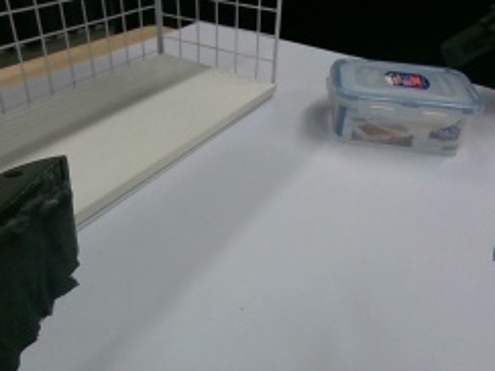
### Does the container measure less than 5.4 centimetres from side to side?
no

